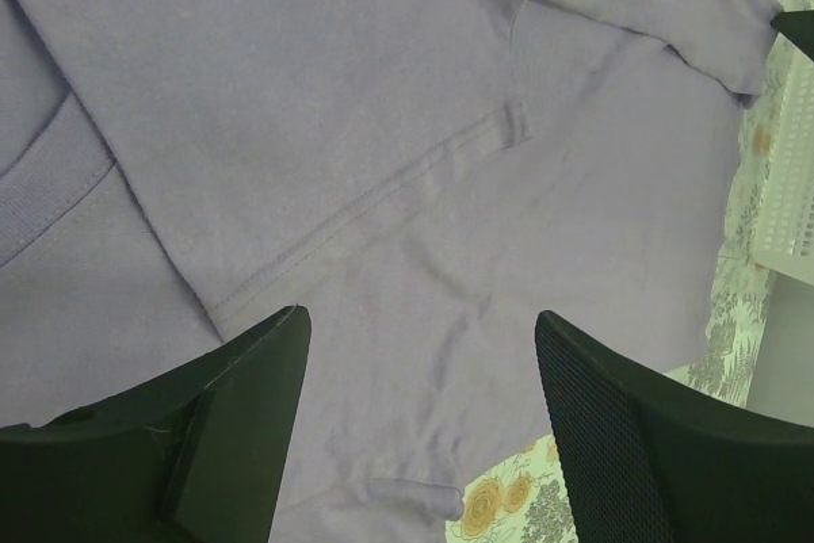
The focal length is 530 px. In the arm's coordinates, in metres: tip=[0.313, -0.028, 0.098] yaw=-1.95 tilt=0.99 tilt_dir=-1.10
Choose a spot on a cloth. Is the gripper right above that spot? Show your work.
Cloth: pixel (302, 113)
Spot straight below the gripper: (273, 270)
Error right in the image ≈ 0.015 m
Error up in the image ≈ 0.060 m
Image right, in the arm's axes = (cos(yaw), sin(yaw)) = (cos(-1.95), sin(-1.95)) = (-0.370, -0.929)
Image up, in the arm's axes = (-sin(yaw), cos(yaw)) = (0.929, -0.370)
Move = error right · image right + error up · image up = 0.015 · (-0.370, -0.929) + 0.060 · (0.929, -0.370) = (0.050, -0.036) m
New position = tip + move = (0.313, -0.028) + (0.050, -0.036) = (0.363, -0.064) m
Length of the move = √(0.050² + (-0.036)²) = 0.062 m
Lined up (within 0.02 m)? 0.062 ≥ 0.02, so no
